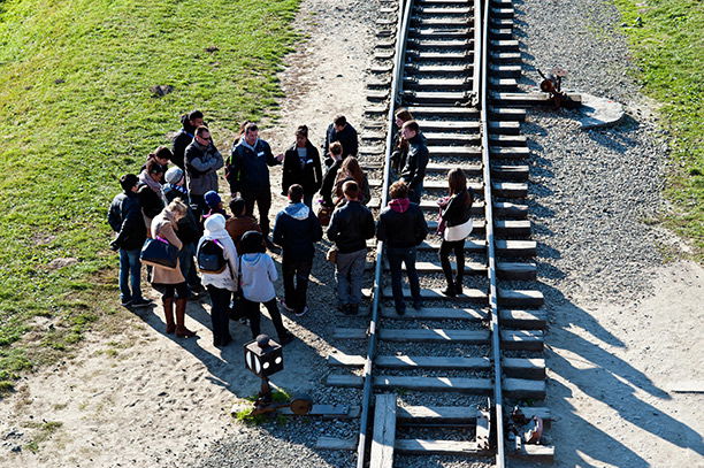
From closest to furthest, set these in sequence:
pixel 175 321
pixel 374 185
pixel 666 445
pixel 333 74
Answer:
pixel 666 445, pixel 175 321, pixel 374 185, pixel 333 74

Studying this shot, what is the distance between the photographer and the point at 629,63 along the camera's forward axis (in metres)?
19.3

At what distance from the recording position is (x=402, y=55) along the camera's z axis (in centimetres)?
1873

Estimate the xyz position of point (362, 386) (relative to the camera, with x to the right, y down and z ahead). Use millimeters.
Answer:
(133, 1857, 11664)

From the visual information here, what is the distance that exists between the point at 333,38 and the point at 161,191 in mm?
8817

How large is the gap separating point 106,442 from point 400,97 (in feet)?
29.9

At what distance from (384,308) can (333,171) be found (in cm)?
213

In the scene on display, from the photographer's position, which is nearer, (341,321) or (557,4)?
(341,321)

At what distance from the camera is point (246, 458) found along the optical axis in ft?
35.2

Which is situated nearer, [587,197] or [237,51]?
[587,197]

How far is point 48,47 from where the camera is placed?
71.4ft

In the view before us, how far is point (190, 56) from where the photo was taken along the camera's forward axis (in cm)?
2033

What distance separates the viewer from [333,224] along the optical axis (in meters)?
12.3

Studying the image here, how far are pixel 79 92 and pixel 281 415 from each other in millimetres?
10591

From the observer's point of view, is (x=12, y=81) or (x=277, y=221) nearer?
(x=277, y=221)

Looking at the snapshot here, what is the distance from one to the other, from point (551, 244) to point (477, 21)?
22.4ft

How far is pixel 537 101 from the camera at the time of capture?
1798 cm

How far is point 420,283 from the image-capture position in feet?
44.5

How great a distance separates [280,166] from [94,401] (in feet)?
20.9

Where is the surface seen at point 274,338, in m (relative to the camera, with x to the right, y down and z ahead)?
(-1.02, 1.38, 12.63)

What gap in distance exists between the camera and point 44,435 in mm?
11016

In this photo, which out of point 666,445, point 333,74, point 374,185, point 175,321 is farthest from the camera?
point 333,74

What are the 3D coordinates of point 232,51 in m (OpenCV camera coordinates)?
(-2.54, -3.90, 20.48)
